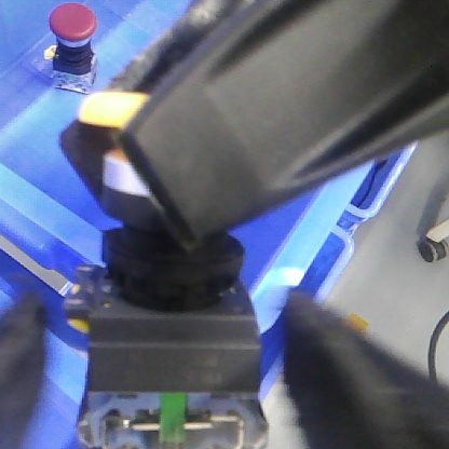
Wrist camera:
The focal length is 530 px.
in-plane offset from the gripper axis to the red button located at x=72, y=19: left: 0.061 m and up: 0.060 m
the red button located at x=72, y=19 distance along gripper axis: 0.353 m
